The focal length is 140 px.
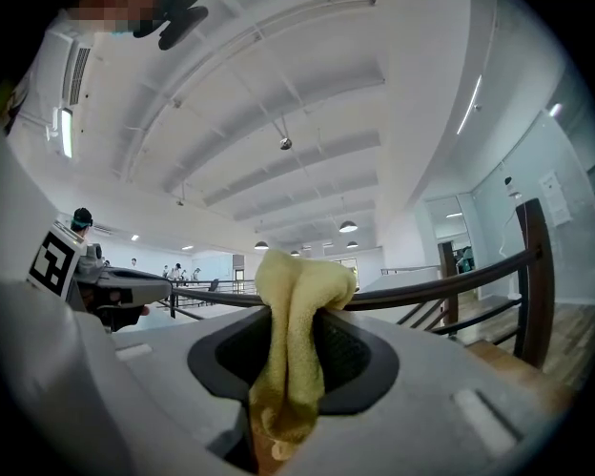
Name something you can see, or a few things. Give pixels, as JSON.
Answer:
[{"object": "cloth", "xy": [297, 282]}]

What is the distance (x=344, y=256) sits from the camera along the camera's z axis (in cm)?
634.1

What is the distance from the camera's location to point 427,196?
2.46m

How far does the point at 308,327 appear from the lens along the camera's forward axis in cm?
10.1

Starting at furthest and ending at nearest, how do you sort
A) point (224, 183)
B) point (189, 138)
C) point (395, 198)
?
point (224, 183) → point (395, 198) → point (189, 138)

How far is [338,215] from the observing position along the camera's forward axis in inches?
215.08

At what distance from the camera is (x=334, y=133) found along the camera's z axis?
2.54 m

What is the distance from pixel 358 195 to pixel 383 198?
100.0 cm

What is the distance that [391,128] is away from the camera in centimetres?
185.8

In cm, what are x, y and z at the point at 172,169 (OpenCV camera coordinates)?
(-308.8, -168.6, 269.2)

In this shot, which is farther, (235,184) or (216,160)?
(235,184)

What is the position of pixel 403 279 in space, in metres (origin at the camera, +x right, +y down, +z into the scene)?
(1.451, 0.564, 1.688)

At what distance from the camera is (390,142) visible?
7.000 feet

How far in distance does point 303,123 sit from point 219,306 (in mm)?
6228

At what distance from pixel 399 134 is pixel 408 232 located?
222.9 centimetres

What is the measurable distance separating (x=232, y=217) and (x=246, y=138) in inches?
151.04

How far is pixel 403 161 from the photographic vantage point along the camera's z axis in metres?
1.89

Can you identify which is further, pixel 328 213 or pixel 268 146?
pixel 328 213
